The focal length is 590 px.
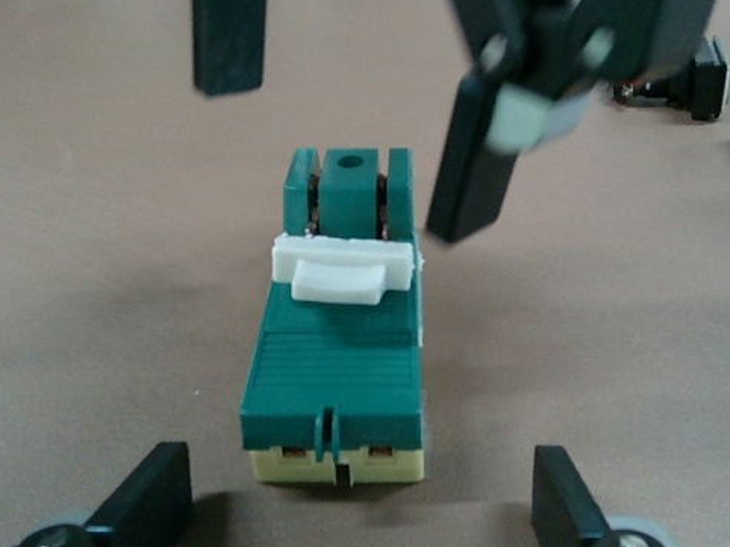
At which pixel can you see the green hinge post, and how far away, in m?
[349,188], 0.184 m

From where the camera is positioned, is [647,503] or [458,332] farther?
[458,332]

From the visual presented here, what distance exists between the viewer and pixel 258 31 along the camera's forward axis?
7.28 inches

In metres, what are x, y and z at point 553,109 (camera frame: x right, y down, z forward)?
(0.043, -0.037, 0.130)

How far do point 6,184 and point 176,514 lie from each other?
222mm

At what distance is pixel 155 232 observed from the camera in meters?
0.255

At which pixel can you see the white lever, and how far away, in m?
(344, 267), 0.157 m

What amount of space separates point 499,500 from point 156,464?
8.4 centimetres

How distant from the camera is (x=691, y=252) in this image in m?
0.225

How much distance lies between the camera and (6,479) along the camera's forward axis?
163mm

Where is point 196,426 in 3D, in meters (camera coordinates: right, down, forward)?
(-0.049, 0.044, 0.173)

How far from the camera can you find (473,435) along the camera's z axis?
0.540 ft

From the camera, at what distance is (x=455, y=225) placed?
0.159 metres

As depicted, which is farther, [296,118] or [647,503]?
[296,118]

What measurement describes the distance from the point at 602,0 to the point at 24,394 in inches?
7.58

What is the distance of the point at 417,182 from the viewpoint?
0.279 meters

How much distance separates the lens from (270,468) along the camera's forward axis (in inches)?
5.88

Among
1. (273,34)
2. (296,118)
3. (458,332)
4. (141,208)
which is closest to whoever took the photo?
(458,332)

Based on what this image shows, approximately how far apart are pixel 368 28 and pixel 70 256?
329mm
